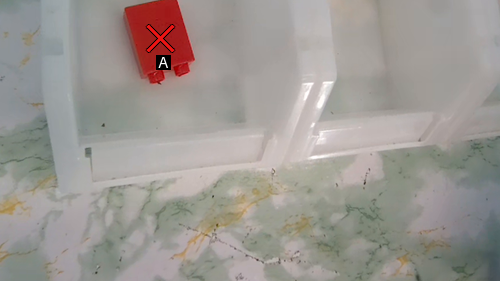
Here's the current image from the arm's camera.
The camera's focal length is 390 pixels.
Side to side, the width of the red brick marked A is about 32mm.
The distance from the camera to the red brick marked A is 226mm.
